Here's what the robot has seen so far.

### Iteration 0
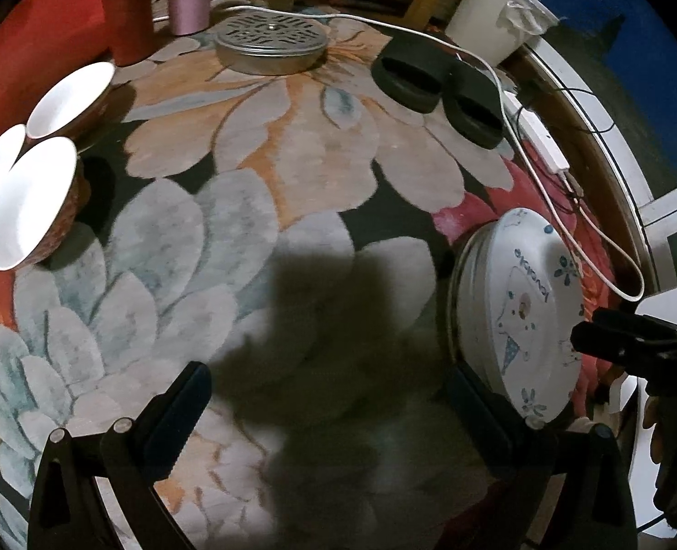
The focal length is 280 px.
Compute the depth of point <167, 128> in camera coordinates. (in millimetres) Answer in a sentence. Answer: It's 199 millimeters away.
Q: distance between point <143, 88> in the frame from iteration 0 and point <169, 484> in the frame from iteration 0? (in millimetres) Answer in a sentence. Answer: It comes to 375 millimeters.

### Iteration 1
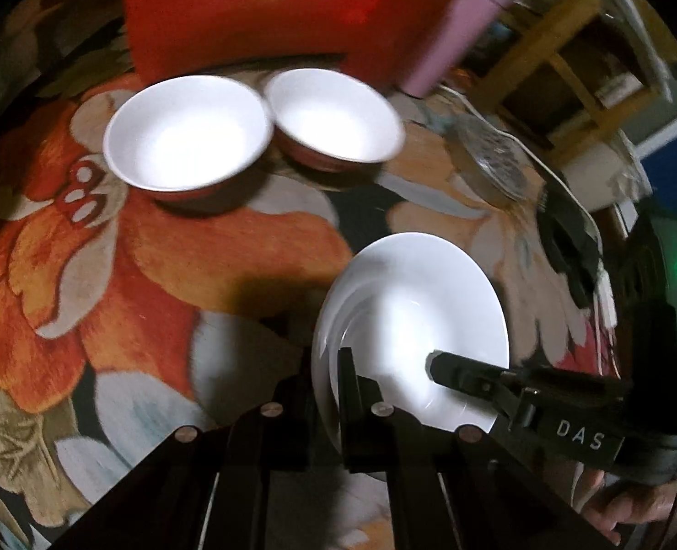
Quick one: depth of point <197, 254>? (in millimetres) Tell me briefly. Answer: Somewhere near 164 millimeters.
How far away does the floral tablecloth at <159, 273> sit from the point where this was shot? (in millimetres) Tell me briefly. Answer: 151 millimeters from the camera.

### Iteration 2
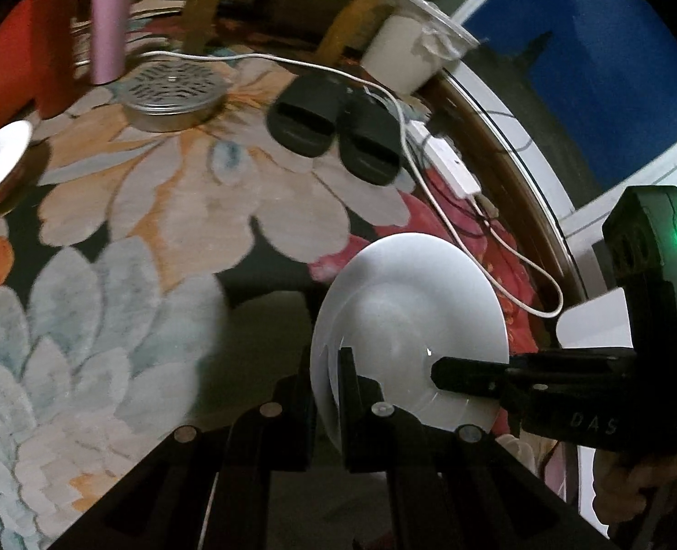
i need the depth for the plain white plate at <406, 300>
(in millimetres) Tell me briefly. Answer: Roughly 149 millimeters.
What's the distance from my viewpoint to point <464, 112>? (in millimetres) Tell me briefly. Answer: Around 578 millimeters.
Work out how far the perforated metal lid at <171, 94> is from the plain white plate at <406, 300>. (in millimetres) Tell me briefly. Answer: roughly 325 millimeters

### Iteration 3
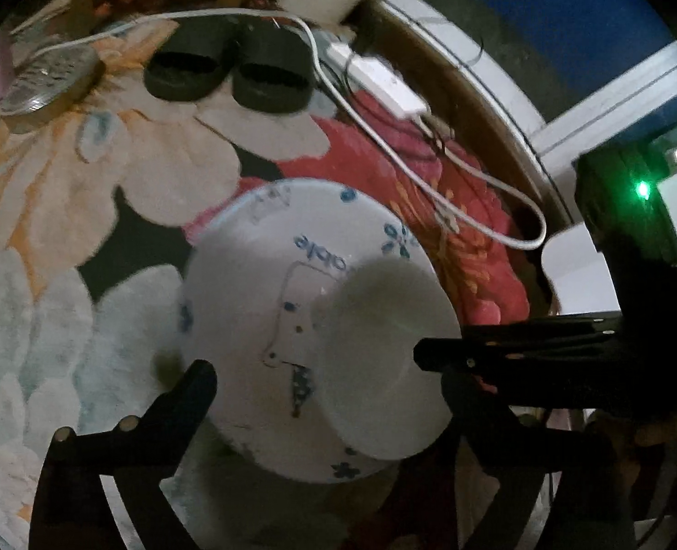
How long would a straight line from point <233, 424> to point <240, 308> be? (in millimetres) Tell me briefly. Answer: Estimated: 64 millimeters.

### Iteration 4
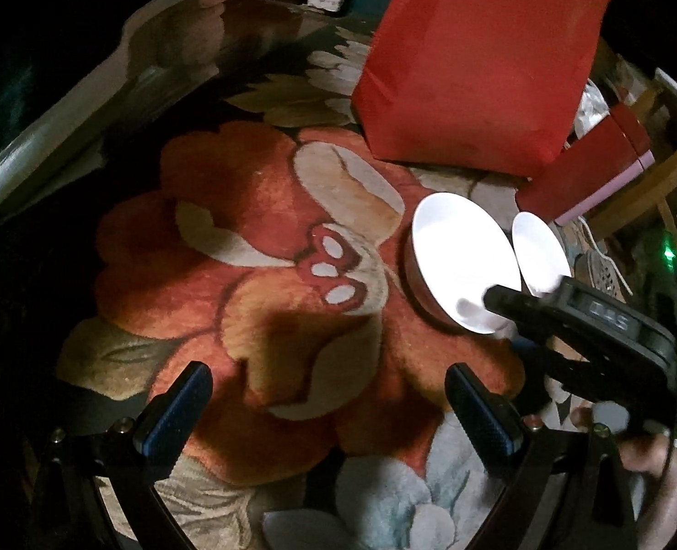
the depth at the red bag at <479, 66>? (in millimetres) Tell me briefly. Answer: Maybe 144 millimeters.
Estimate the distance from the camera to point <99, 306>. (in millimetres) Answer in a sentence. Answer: It's roughly 141 millimeters from the lens.
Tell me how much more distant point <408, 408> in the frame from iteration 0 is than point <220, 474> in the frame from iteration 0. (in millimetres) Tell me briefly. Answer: 50 millimeters farther.
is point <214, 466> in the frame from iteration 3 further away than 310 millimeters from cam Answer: no
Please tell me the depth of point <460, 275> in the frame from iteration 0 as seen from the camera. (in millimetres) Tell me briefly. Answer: Roughly 200 millimeters from the viewpoint.
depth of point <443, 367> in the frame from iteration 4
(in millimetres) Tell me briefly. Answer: About 201 millimeters.
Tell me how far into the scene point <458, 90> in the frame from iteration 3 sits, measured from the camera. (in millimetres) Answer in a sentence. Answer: It's 438 millimeters away.
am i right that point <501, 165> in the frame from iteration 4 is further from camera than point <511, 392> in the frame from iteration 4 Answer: yes
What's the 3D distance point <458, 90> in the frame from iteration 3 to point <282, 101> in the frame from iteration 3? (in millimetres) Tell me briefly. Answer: Close to 397 millimeters.
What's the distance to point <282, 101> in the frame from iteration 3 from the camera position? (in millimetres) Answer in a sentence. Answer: That's 254 millimeters.
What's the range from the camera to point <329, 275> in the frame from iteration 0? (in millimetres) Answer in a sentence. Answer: Point <329, 275> in the frame from iteration 0 sits about 204 millimeters away.
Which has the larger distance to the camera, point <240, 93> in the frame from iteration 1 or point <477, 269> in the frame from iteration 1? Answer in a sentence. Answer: Point <240, 93> in the frame from iteration 1 lies farther out.
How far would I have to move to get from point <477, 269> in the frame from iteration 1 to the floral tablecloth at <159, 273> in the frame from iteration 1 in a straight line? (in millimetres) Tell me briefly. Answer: Around 184 millimeters.
